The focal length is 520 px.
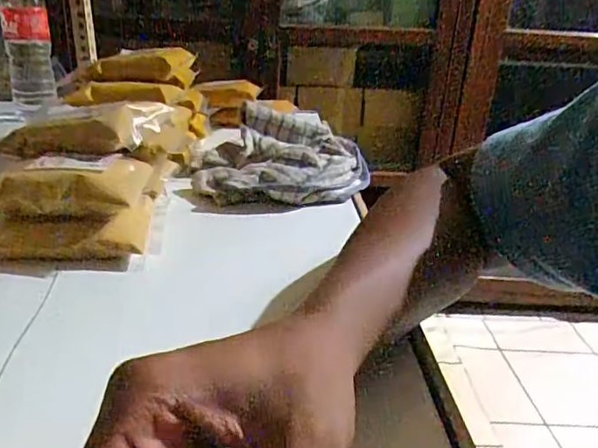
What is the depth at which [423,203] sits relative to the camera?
358mm

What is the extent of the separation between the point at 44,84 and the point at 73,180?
0.49 metres

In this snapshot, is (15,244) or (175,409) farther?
(15,244)

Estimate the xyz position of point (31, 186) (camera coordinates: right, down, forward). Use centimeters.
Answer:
(-20.2, -2.8, 38.8)

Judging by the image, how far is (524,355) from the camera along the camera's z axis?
4.979 feet

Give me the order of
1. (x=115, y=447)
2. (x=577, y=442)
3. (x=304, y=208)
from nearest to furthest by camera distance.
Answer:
1. (x=115, y=447)
2. (x=304, y=208)
3. (x=577, y=442)

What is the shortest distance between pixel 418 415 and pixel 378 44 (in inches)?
47.12

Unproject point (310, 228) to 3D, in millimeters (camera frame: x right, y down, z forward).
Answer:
(11, 5, 539)

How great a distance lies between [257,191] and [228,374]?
0.35 meters

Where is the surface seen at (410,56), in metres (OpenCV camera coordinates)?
(0.277, -0.418, 1.318)

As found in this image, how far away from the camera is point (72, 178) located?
39.5 centimetres

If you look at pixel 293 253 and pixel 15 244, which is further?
pixel 293 253

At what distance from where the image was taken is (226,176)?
54.5 centimetres

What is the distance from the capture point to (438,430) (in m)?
0.26

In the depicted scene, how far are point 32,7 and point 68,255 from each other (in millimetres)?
522

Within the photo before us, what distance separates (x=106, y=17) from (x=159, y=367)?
1.02m

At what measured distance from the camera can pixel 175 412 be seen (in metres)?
0.16

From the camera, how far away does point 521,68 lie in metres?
0.64

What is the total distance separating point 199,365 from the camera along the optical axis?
17.4 centimetres

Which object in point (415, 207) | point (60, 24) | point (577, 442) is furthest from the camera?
point (577, 442)

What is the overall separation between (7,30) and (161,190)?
0.45 meters

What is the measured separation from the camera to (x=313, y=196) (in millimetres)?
530
